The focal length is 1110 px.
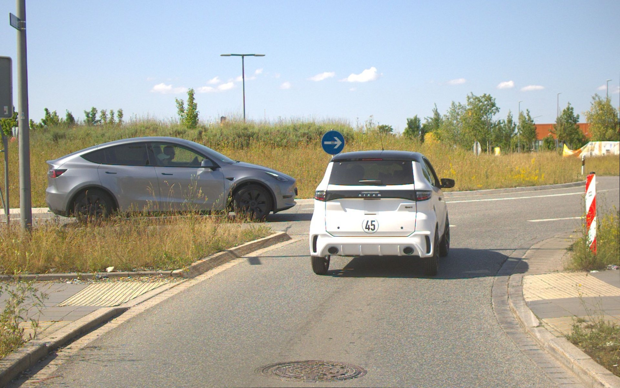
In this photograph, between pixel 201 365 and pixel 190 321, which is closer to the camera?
pixel 201 365

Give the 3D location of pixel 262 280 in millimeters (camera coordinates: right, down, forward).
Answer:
(-525, 1043, 12819)

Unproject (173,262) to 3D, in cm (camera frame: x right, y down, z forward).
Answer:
(-162, 86, 1331)

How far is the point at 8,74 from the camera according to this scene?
635 inches

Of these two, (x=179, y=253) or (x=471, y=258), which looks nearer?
(x=179, y=253)

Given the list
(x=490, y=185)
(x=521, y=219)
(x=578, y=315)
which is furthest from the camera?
(x=490, y=185)

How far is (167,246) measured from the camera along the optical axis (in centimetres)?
1351

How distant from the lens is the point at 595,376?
7.27 meters

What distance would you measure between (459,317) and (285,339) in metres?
1.95

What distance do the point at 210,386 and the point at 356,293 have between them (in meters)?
4.63

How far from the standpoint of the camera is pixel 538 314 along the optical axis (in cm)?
1002

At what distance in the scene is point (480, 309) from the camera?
10732mm

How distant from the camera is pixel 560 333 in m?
9.09

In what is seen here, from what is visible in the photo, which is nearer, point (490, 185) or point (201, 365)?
point (201, 365)

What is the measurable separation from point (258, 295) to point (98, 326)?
2638mm

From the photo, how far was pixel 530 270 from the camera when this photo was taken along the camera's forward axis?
13.6 m

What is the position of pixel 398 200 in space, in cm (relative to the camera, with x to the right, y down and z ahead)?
(105, 12, 1278)

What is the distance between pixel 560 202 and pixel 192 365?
17156 mm

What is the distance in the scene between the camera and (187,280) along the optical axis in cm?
1279

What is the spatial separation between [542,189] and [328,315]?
63.1 ft

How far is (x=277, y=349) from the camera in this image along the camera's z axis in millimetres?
8691

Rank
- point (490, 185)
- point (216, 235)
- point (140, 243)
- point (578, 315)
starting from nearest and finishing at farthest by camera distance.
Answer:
point (578, 315) < point (140, 243) < point (216, 235) < point (490, 185)

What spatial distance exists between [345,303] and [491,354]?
2.87m
